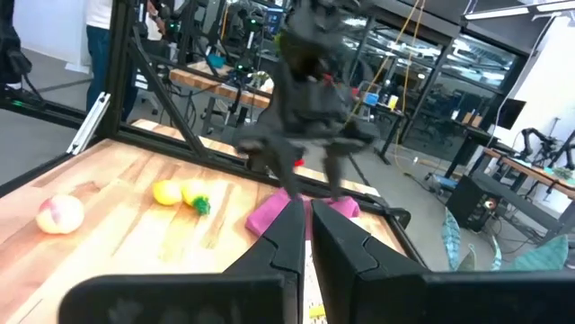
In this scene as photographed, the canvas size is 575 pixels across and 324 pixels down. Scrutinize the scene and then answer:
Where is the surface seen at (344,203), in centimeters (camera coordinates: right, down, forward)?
(11.8, 8.9, 58.3)

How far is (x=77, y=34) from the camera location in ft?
10.428

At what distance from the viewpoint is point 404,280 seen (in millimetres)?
40

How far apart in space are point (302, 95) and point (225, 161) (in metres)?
0.458

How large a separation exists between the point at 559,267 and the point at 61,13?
424.1 centimetres

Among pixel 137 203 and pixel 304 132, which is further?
pixel 137 203

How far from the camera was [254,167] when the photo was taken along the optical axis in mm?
764

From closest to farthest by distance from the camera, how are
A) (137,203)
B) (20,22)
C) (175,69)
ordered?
(137,203)
(175,69)
(20,22)

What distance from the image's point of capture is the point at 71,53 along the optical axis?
3.243m

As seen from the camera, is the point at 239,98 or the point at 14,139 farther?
the point at 239,98

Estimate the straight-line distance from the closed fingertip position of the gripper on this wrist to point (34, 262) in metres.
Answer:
0.439

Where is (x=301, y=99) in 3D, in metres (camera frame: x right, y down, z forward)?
(0.019, -0.071, 0.345)

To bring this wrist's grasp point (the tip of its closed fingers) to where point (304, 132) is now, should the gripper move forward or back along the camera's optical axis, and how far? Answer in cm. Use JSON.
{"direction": "forward", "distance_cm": 24.3}

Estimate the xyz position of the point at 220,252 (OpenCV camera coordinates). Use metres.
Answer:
(-0.111, 0.159, 0.496)

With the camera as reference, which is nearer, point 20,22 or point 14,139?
point 14,139

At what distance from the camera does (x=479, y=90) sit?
429.5 centimetres

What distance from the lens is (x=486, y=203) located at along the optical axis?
309.7 centimetres

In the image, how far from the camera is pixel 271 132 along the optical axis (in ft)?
1.114

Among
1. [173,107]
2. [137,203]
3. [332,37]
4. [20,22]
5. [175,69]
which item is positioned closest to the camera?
[332,37]

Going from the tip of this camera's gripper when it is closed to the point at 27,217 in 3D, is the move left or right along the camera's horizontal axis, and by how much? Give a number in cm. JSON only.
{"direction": "left", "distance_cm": 39.3}

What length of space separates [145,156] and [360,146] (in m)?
0.527

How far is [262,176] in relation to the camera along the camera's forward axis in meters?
0.765

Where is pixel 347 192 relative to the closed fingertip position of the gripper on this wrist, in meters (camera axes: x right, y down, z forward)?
(0.173, 0.079, 0.760)

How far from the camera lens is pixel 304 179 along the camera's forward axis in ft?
2.744

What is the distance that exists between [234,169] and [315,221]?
674mm

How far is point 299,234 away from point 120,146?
0.730 metres

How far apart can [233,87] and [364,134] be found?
4.612 feet
